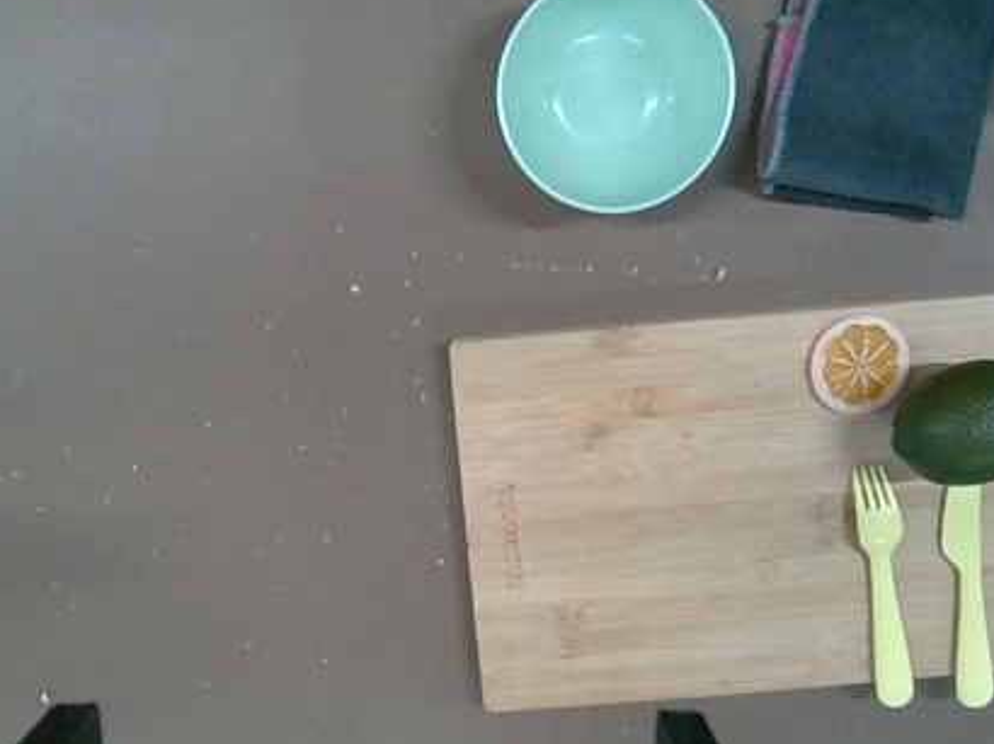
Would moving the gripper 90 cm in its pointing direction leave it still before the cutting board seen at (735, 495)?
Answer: nope
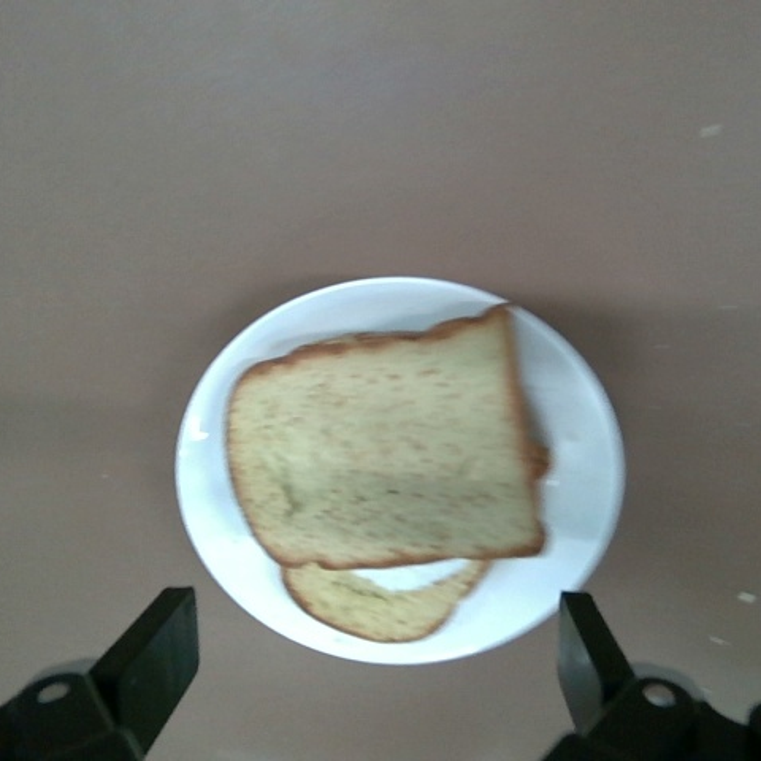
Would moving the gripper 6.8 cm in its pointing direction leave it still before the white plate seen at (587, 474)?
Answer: yep
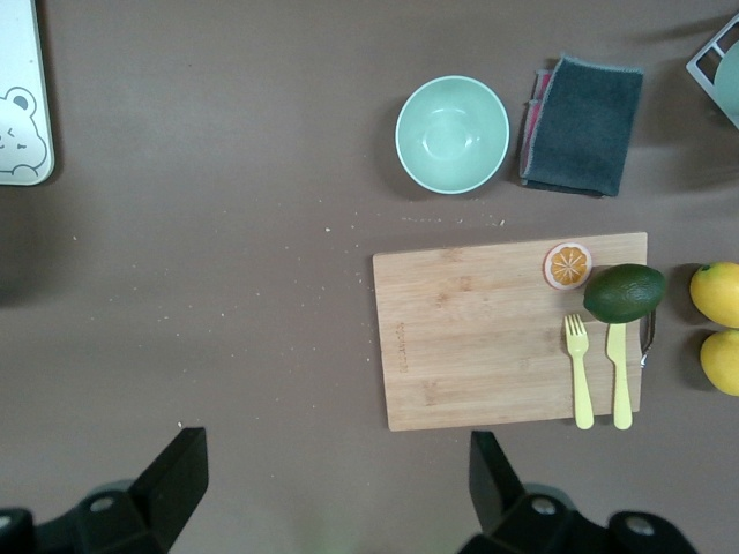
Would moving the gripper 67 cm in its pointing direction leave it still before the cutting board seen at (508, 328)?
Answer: nope
